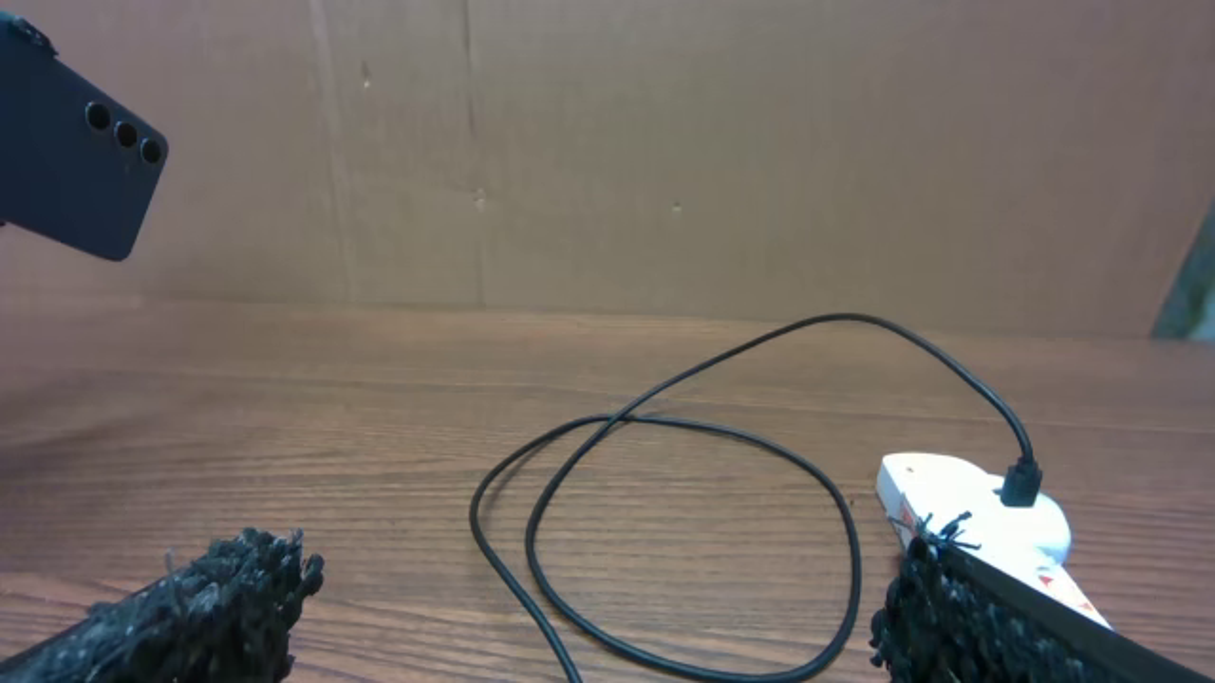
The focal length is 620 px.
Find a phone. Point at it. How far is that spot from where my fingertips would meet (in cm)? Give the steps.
Where the fingertips would meet: pixel (600, 565), depth ≈ 9.5 cm
Phone: pixel (82, 150), depth ≈ 29.1 cm
Ahead = object depth - fingertip depth = 29.1 - 9.5 = 19.6 cm
Right of the fingertips ≈ -24.7 cm
Down from the fingertips ≈ -12.5 cm
Straight-line distance = sqrt(ahead^2 + right^2 + down^2) = sqrt(19.6^2 + (-24.7)^2 + (-12.5)^2) = 33.9 cm
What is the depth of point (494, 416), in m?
0.466
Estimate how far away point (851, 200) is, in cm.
57.6
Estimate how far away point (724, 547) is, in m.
0.350
